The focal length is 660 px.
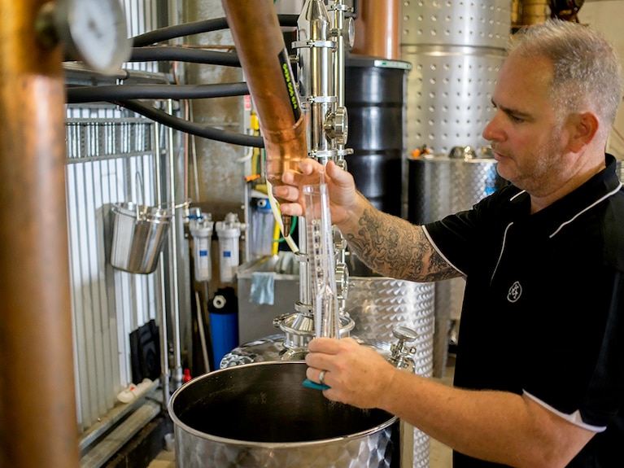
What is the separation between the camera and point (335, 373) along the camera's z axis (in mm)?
1064

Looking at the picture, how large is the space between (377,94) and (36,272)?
2855 millimetres

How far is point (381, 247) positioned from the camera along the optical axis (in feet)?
5.48

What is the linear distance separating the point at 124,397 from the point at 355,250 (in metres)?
1.68

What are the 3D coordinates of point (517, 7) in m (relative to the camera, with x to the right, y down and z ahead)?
(1.41, -1.55, 4.50)

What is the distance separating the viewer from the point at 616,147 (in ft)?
17.1

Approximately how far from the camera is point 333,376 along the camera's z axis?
1063 millimetres

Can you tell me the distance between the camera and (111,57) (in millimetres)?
408

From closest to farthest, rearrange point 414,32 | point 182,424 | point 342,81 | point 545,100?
point 182,424, point 545,100, point 342,81, point 414,32

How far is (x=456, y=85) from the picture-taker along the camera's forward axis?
363 centimetres

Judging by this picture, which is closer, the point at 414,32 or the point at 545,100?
the point at 545,100

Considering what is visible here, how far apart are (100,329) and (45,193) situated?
253 cm

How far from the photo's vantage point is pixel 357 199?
159 centimetres

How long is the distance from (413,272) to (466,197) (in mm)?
1818

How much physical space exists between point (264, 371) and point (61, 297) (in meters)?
0.95

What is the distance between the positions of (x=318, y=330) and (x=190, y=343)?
2.40 metres

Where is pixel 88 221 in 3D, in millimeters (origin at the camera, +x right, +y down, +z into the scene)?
(-882, -48, 2591)

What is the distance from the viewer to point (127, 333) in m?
2.97

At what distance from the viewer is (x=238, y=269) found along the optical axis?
3.03 m

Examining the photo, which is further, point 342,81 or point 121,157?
point 121,157

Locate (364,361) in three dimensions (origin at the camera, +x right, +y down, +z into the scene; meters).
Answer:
(0.09, 0.21, 1.09)

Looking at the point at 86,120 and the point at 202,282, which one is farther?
the point at 202,282

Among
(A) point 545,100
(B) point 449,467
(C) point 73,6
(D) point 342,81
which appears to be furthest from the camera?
(B) point 449,467
